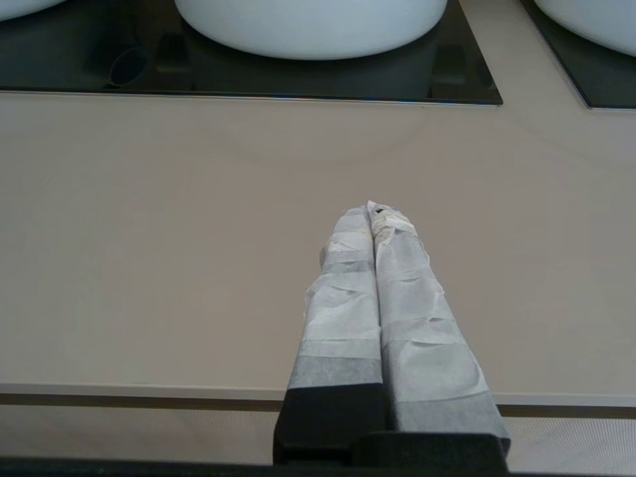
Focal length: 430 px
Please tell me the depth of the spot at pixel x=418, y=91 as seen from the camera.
0.36 m
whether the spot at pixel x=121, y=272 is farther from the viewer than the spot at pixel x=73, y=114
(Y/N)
N
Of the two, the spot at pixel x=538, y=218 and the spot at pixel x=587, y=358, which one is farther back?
The spot at pixel x=538, y=218
